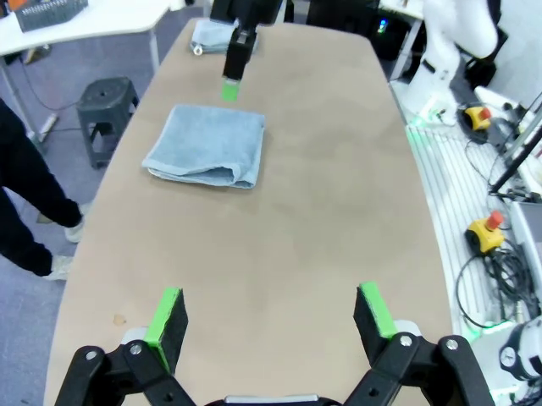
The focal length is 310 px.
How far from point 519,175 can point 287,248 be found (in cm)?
93.9

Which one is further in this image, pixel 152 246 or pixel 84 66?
pixel 84 66

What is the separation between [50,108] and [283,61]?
208.0cm

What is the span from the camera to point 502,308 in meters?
0.522

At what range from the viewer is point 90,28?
32.80 inches

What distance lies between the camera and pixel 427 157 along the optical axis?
80.7 centimetres

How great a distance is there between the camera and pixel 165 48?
2.337 meters

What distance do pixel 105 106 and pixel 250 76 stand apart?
950 millimetres

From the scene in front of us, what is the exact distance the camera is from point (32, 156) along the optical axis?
856mm

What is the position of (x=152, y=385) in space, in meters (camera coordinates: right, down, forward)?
(-0.035, 0.052, 0.076)

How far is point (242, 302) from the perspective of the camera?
40.2cm

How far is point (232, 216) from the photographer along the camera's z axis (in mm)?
473

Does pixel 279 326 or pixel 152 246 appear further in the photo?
pixel 152 246

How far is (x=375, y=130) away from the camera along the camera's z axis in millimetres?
624

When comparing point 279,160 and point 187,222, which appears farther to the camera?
point 279,160

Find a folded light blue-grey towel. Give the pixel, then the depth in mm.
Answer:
[208, 145], 546 mm

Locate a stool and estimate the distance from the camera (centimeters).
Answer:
[106, 94], 133.2 centimeters

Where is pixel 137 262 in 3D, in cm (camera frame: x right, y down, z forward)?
(-19.2, 7.8, 41.4)

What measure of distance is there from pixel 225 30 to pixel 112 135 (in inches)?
48.03
